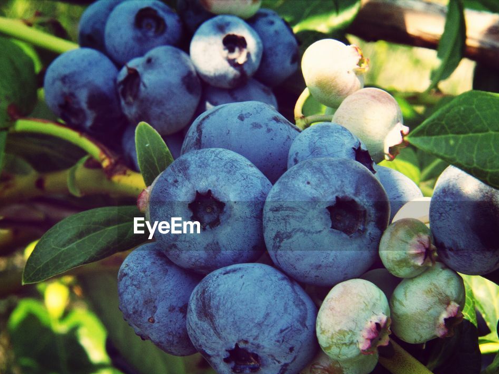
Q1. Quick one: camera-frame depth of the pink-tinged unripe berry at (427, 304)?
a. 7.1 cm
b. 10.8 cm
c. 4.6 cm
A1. b.

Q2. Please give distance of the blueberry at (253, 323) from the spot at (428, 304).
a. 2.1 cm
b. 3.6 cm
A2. a.

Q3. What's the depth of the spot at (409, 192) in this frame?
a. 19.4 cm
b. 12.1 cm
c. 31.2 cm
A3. b.

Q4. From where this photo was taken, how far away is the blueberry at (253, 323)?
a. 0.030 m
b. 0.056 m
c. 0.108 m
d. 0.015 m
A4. c.

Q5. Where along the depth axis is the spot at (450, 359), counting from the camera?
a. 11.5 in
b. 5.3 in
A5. b.

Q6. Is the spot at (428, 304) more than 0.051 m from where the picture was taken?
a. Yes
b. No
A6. a.

